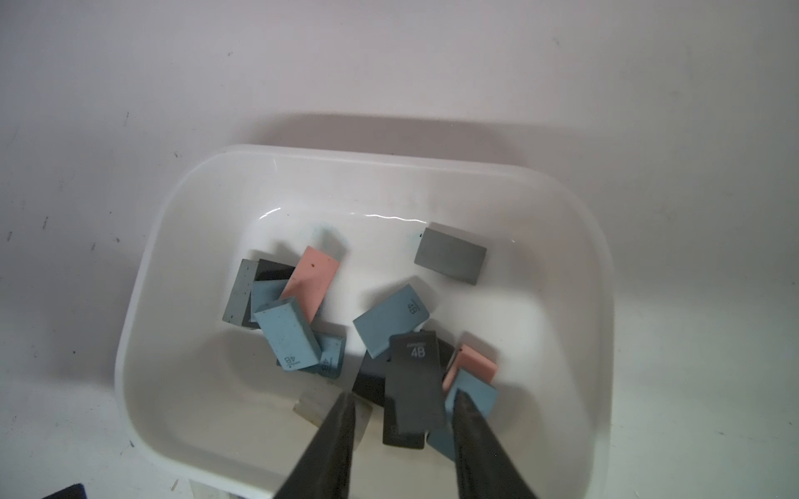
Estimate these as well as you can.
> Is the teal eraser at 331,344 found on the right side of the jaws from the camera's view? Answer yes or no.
No.
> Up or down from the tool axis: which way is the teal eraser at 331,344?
Down.
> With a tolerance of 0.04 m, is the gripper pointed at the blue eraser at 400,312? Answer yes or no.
Yes.
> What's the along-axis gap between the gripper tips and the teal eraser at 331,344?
0.081 m.
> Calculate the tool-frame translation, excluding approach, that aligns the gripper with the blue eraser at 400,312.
0.001 m left, 0.029 m down.
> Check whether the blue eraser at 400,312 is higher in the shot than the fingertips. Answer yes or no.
Yes.
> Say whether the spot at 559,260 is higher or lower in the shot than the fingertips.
Higher.
